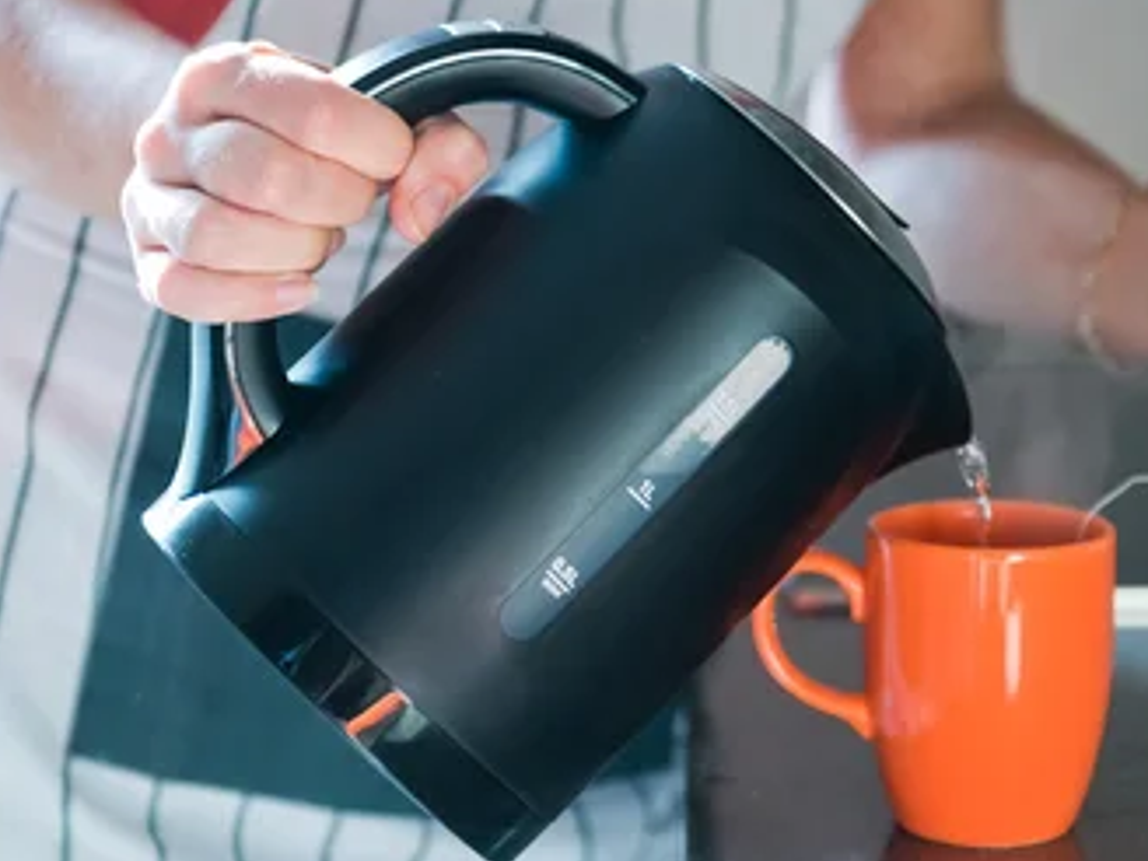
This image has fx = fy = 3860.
far object the orange mug vs the thin gold bracelet: thin gold bracelet
the kettle lid distance from lens (centimetres): 104.4
the thin gold bracelet real-world length (centimetres): 6.5
the black electric kettle width, estimated (centimetres): 18.1
